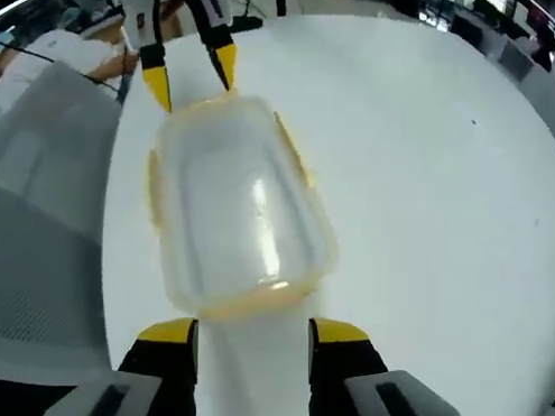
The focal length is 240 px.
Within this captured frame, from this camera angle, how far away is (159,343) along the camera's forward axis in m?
0.078

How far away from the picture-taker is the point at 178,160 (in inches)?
10.45

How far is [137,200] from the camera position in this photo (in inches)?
9.55

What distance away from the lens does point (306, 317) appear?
185 millimetres

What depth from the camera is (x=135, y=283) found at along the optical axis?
0.656 feet

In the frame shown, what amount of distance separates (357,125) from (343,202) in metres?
0.119

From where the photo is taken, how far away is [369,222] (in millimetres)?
223

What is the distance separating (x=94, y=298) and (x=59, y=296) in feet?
0.150

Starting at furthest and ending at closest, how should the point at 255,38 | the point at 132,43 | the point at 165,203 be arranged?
the point at 255,38, the point at 165,203, the point at 132,43

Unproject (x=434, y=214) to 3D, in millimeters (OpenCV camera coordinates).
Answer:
(176, 7, 224)

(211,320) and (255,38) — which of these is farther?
(255,38)

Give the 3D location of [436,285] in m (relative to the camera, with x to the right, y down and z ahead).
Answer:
(0.161, 0.076, 0.189)

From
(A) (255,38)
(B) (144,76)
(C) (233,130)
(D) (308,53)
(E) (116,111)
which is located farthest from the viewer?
(A) (255,38)

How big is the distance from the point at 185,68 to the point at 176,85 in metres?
0.059

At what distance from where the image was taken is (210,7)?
0.163 meters

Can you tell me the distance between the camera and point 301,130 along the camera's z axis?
0.280 m

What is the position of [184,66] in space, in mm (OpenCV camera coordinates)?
(-173, -277, 377)

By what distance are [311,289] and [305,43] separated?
1.502 feet

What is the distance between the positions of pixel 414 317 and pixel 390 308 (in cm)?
2.9

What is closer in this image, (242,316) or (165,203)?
(242,316)

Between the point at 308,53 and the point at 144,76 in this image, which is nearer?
the point at 144,76

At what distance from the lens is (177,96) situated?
0.327 m

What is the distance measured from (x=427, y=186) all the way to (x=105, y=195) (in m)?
0.398
